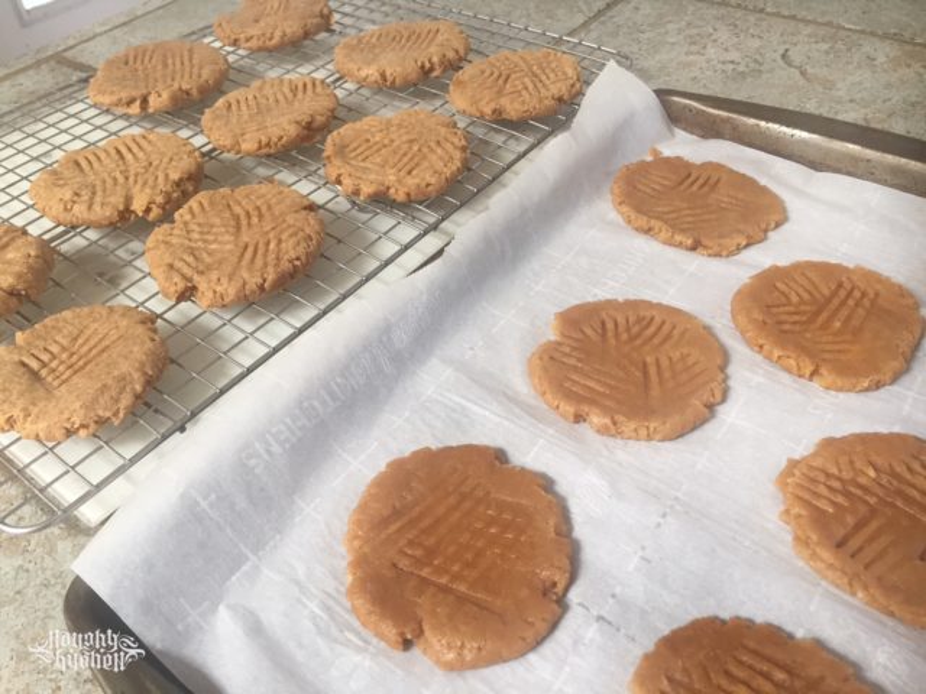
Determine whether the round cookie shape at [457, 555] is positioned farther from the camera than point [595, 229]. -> No
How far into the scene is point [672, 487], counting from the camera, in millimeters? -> 412 mm
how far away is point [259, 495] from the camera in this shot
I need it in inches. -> 15.9 in
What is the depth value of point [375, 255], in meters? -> 0.504 m
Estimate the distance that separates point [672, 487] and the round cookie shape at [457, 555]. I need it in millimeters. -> 75 mm
